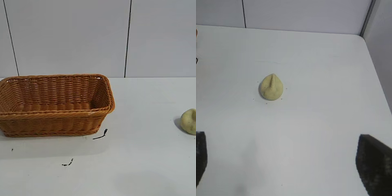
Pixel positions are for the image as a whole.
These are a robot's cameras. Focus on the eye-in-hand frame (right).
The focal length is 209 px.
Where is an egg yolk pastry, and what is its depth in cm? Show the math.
Position in the image: (271, 87)
Edge pixels: (262, 79), (280, 97)
Apparent size = sqrt((280 - 262)**2 + (97 - 79)**2) = 25 px
Real size ~ 5.7 cm
Depth = focal length * real size / apparent size = 209 * 5.7 / 25 = 47.7 cm
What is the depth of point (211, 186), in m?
0.340
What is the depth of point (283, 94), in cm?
48.8
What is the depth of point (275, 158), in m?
0.377
